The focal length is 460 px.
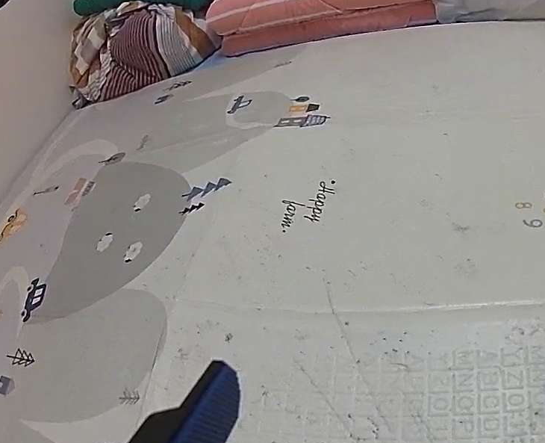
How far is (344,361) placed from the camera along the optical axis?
48.2 centimetres

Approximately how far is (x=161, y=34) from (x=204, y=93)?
0.911 ft

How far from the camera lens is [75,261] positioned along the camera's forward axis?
82.7 centimetres

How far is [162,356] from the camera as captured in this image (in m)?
0.56

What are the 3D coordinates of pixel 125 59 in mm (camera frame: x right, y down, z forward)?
(-467, -481, 1288)

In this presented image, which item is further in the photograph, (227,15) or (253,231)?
(227,15)

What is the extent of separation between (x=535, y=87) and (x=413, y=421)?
629 mm

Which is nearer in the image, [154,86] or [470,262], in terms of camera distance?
[470,262]

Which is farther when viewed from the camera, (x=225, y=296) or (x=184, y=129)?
(x=184, y=129)

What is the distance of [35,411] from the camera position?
611 millimetres

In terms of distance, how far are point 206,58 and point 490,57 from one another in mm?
819

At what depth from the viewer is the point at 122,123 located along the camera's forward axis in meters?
1.20

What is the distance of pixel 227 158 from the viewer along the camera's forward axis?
2.735ft

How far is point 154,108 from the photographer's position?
1.18 metres

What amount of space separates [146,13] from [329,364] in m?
1.16

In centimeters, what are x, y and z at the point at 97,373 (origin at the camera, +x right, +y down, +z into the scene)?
(-26.2, 20.7, 60.1)

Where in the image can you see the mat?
(392, 223)

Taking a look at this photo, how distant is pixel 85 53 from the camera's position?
1.36 metres
